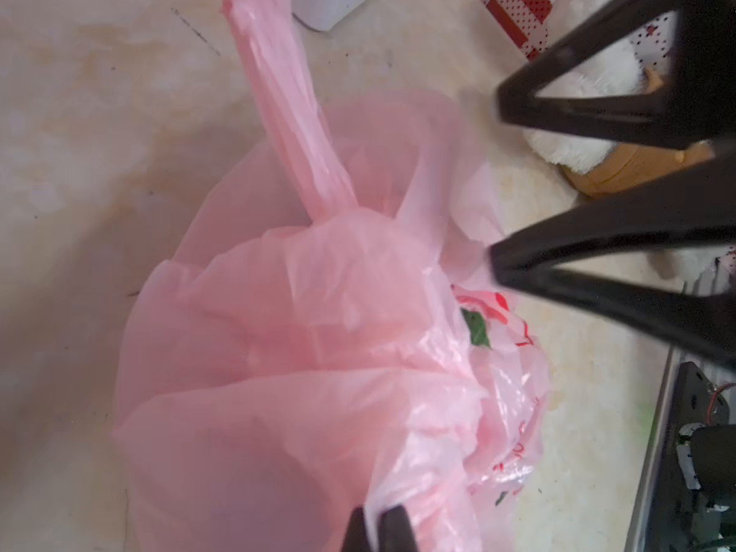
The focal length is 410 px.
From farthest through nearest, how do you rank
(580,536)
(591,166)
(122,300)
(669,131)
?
(591,166) > (580,536) > (122,300) > (669,131)

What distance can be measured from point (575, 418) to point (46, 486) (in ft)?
1.142

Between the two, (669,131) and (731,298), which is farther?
(669,131)

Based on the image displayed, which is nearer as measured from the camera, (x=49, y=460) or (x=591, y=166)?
(x=49, y=460)

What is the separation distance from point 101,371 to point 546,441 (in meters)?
0.299

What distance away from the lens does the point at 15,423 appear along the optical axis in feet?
0.579

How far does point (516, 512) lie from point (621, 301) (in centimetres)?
21.9

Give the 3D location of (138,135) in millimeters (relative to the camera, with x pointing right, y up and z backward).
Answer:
(-135, 77, -248)

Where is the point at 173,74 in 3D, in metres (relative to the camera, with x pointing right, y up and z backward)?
(-0.125, 0.120, -0.272)

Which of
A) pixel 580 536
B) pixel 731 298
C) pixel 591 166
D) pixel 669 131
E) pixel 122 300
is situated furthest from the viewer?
pixel 591 166

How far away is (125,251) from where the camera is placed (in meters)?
0.222

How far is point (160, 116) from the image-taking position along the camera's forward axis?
258 millimetres

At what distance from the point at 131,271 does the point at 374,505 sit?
0.189 meters

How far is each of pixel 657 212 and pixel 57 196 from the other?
0.258 metres

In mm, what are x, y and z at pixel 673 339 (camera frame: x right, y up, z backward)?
(86, -17, -116)

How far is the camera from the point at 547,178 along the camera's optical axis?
1.435 feet

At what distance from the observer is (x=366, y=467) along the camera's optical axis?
0.306ft

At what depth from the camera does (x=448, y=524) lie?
9.9cm

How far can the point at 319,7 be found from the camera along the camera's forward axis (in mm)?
337

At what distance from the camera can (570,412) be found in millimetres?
335

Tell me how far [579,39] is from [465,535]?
15.6 cm

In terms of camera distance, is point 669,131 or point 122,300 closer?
point 669,131

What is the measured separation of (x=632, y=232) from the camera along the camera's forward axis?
10.0cm
